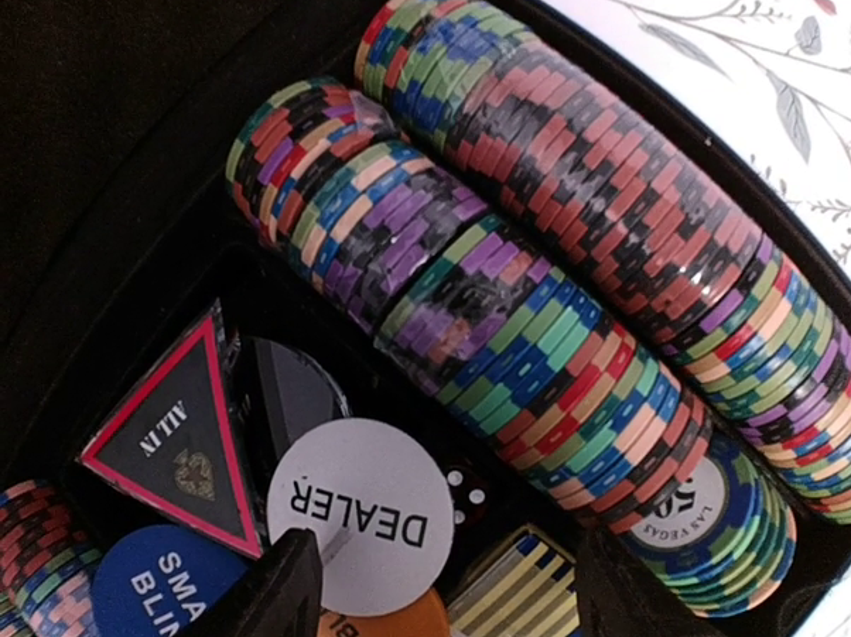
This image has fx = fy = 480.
gripper translation to the white dealer disc at [356, 483] ... Left 21 mm, then up 8 mm, then forward 13 mm.
finger alignment to the black case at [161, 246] ... Left 67 mm, then up 59 mm.
end effector to the black case axial ... 32 mm.
